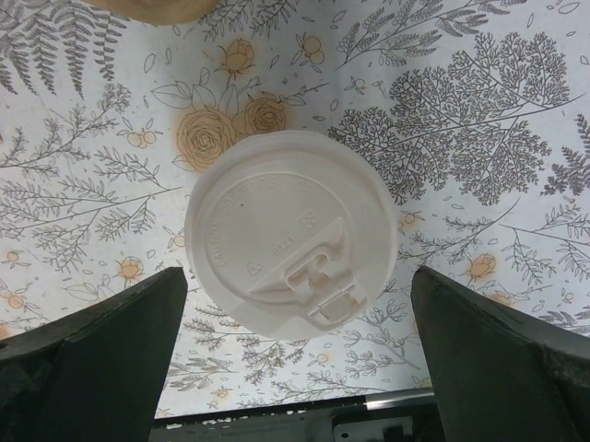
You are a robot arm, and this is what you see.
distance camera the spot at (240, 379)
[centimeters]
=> Roughly 33.9 centimeters.
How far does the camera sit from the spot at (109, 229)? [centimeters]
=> 29.1 centimeters, roughly.
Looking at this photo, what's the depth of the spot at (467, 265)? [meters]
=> 0.290 meters, roughly.
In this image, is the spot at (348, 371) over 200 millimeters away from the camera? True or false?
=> True.
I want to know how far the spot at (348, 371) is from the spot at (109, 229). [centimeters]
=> 22.0 centimeters or so.
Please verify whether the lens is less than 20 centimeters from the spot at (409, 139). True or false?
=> False.
